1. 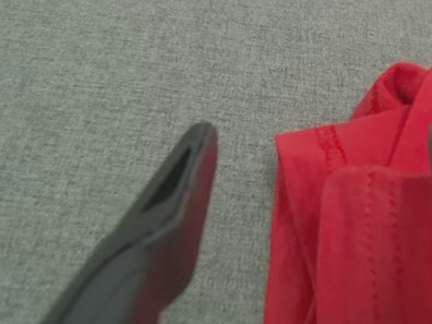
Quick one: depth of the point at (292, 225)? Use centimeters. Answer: 14.2 cm.
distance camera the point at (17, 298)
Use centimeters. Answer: 14.0 cm.
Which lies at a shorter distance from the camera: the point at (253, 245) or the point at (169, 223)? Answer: The point at (169, 223).
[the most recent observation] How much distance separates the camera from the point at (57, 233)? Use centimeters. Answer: 14.8 cm.
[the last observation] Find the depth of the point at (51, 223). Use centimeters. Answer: 15.0 cm.
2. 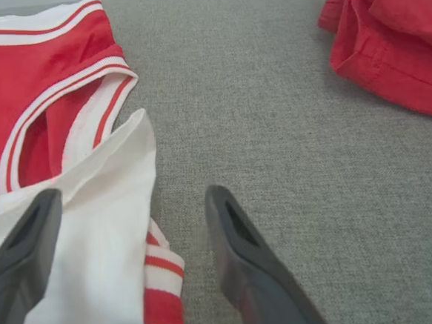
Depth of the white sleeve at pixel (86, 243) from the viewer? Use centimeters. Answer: 12.2 cm.
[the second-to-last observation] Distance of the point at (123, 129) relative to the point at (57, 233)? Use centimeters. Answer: 3.5 cm.
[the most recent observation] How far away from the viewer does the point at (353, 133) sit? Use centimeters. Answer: 17.8 cm.
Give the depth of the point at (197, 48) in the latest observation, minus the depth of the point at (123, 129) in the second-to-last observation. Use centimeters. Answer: 6.1 cm.
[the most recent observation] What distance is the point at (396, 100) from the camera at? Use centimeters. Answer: 18.9 cm.
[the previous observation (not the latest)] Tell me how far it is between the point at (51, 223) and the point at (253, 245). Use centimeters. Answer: 5.2 cm.
